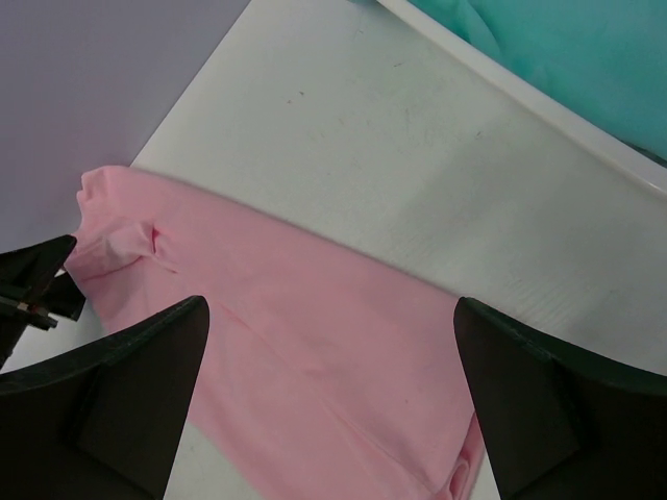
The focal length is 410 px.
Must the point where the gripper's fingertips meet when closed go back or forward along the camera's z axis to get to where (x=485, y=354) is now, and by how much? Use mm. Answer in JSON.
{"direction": "back", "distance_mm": 32}

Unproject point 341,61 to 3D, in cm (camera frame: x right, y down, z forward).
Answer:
(0.9, -17.6, 38.5)

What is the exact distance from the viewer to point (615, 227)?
0.777 feet

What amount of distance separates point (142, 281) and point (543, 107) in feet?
1.52

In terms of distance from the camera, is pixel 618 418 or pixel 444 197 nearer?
pixel 618 418

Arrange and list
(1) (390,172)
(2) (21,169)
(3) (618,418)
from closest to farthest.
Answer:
(3) (618,418) → (1) (390,172) → (2) (21,169)

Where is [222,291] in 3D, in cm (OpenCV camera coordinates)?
(-11.0, 4.3, 41.5)

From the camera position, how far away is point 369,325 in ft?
1.03

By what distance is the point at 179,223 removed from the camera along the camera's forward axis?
47.8cm

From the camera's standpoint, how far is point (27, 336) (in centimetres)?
65.6

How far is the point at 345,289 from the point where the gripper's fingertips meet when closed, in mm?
186

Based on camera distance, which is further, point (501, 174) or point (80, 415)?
point (501, 174)

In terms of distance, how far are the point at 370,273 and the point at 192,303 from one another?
203 mm

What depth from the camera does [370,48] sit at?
368 mm

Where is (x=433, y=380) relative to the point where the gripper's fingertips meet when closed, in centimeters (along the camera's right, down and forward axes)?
(7.2, 7.2, 13.0)

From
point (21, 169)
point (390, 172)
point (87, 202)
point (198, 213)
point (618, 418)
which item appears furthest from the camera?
point (87, 202)

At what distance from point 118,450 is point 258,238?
1.043 ft

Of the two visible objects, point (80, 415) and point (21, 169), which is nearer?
point (80, 415)

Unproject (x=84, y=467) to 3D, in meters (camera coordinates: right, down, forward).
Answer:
(-0.047, 0.042, 0.077)

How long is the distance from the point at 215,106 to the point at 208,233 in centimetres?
15.7

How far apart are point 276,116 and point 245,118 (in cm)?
4.7

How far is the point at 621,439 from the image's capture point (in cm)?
6.1

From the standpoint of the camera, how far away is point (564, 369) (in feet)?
0.26

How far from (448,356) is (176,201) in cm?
36.4

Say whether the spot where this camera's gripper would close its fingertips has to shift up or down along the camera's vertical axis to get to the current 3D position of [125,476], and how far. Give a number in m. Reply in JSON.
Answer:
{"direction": "down", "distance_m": 0.033}

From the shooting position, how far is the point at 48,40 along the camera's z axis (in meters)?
0.41

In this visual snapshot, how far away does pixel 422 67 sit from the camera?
33.3 centimetres
